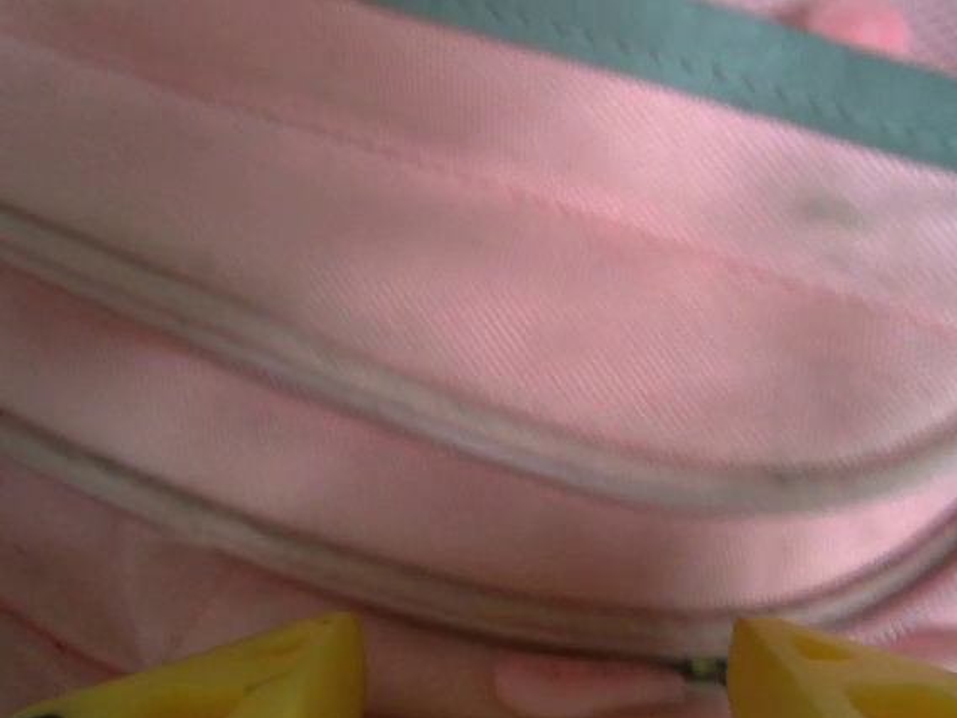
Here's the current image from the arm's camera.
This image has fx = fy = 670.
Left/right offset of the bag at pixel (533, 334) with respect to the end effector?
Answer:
For the bag: 0.2 cm to the left.
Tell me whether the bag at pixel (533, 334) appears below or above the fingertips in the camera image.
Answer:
The bag at pixel (533, 334) appears above the fingertips in the camera image.
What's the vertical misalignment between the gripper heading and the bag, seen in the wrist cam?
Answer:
Estimate: 4.0 cm up.
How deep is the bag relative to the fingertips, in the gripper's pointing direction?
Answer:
Roughly 2.0 cm ahead of the tips.
